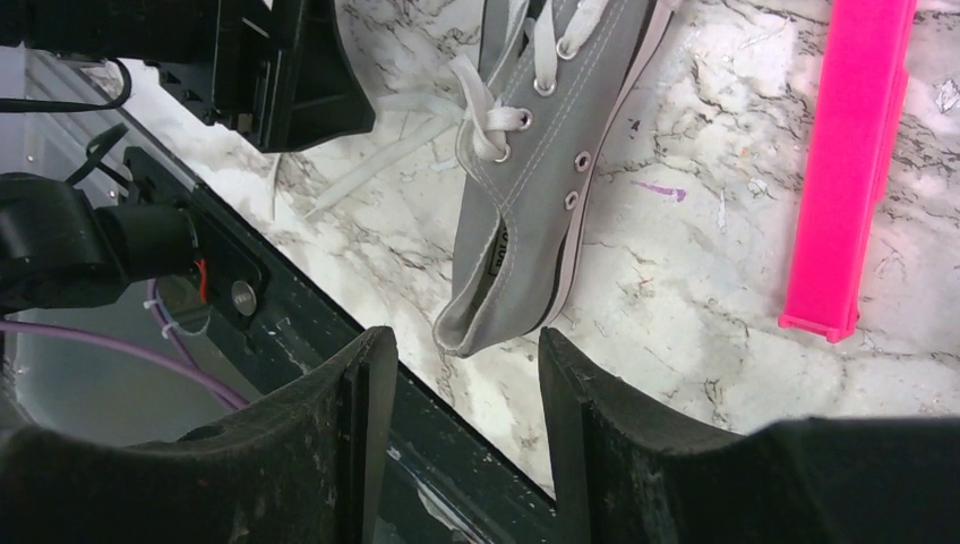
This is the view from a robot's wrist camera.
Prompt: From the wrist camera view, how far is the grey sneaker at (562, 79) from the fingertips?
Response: Around 117 millimetres to the grey sneaker at (562, 79).

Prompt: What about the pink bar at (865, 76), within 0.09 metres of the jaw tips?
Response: No

